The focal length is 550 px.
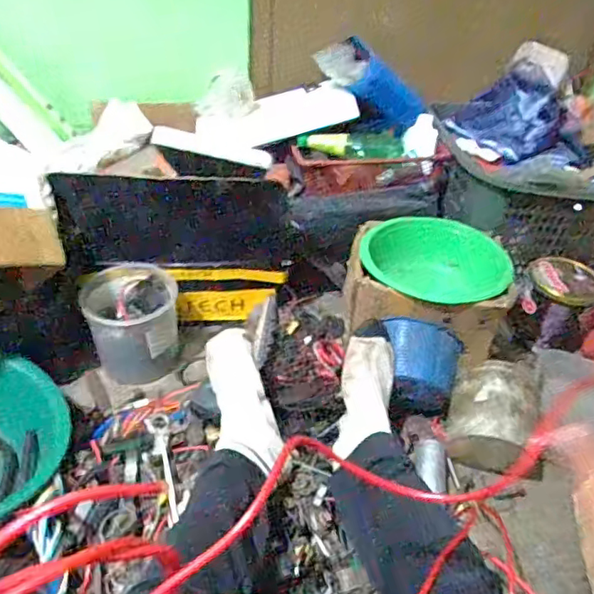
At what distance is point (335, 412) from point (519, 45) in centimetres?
98.6

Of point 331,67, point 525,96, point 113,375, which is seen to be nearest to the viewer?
point 113,375

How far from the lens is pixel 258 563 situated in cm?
63.7

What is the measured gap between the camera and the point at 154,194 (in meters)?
1.017

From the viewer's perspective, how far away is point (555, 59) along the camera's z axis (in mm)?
1237

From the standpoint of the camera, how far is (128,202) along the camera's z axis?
39.78 inches

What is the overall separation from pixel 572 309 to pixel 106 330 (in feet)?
2.917

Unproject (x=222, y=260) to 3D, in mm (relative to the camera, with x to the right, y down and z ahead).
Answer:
(-147, -73, 1079)

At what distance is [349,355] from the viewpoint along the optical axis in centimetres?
85.0

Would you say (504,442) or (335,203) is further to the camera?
(335,203)

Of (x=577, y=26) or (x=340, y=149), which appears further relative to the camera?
(x=577, y=26)

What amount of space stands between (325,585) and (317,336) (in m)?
0.500

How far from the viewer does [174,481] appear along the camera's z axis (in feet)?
2.620

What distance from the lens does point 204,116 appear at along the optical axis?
1204 millimetres

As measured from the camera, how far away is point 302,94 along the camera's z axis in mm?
1182

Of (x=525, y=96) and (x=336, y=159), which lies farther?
(x=525, y=96)

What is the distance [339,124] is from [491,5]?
57.2 centimetres

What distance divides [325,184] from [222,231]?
256mm

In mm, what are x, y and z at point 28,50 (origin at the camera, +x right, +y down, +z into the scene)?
(-595, -546, 1210)

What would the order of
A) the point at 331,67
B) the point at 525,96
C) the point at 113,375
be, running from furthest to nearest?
1. the point at 525,96
2. the point at 331,67
3. the point at 113,375

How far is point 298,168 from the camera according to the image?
1147mm

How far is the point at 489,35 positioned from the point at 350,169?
563 mm

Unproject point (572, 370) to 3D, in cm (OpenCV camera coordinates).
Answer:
(54.3, 14.5, 107.3)
